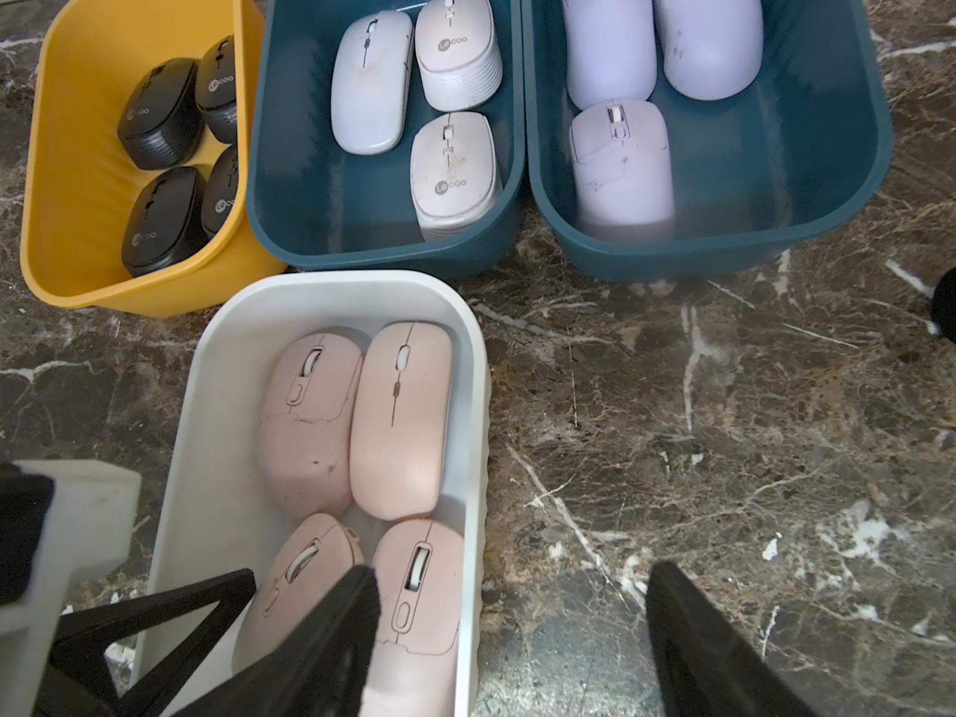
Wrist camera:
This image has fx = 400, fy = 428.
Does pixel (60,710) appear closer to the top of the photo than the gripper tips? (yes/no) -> No.
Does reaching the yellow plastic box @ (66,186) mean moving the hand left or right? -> I'd say left.
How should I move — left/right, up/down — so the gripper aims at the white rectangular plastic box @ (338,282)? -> Needs 0.096 meters left and 0.024 meters up to point at the white rectangular plastic box @ (338,282).
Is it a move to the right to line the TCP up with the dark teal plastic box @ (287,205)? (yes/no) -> No.
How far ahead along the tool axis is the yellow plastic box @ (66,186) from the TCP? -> Roughly 0.237 meters.
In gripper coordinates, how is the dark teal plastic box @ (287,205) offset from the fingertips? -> The fingertips will meet the dark teal plastic box @ (287,205) after a gripper-frame move of 0.146 meters left, 0.054 meters up and 0.207 meters forward.
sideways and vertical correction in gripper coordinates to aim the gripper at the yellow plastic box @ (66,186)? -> To line the gripper up with the yellow plastic box @ (66,186) in its own frame, it should move 0.316 meters left and 0.061 meters up.
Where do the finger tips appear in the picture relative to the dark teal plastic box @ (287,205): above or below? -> The finger tips appear below the dark teal plastic box @ (287,205) in the picture.
